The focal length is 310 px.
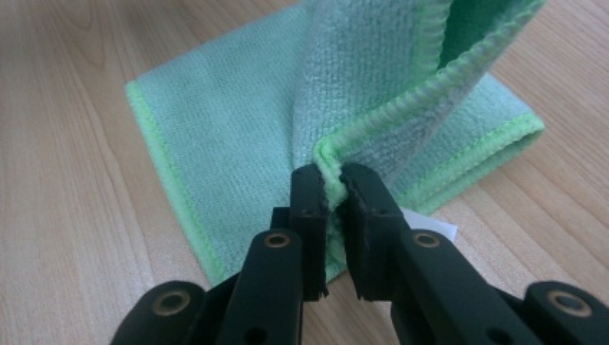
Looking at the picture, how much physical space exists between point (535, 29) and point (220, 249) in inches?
6.63

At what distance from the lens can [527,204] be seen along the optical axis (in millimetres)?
112

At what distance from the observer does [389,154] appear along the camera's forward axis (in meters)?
0.09

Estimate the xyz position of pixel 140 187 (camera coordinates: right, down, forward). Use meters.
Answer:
(-0.073, 0.007, 0.139)

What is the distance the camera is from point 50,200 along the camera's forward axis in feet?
0.47

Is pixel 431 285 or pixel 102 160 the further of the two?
pixel 102 160

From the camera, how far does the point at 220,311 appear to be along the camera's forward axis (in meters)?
0.06

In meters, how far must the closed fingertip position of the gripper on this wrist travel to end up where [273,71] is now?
0.06

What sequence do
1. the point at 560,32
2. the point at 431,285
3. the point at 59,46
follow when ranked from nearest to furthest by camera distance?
the point at 431,285
the point at 560,32
the point at 59,46

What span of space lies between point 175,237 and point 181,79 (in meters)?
0.08

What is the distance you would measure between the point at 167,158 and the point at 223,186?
0.113ft

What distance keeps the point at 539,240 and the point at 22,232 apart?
20.8 centimetres

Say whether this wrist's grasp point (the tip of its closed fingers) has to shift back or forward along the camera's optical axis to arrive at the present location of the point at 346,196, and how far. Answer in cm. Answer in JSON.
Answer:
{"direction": "back", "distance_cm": 2.5}

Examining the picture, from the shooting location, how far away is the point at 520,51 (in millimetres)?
140

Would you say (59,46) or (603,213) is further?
(59,46)

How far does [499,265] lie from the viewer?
10.5cm

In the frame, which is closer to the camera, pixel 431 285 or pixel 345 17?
pixel 431 285

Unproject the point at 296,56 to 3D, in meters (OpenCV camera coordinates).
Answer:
(-0.003, -0.052, 0.140)

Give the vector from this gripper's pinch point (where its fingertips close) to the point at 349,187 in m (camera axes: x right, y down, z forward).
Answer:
(0.004, -0.002, -0.026)

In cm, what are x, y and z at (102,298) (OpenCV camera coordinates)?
(-7.8, 4.9, 11.9)

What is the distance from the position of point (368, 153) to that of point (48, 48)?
0.705 feet

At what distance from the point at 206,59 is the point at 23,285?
12.5cm

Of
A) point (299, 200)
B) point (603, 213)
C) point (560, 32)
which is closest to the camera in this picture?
point (299, 200)

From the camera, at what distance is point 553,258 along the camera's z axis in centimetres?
10.3

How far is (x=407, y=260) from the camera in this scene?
0.06 meters

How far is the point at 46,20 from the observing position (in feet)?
0.67

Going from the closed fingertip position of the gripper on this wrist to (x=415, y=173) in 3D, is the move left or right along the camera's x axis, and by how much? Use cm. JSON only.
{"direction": "right", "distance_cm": 2.5}
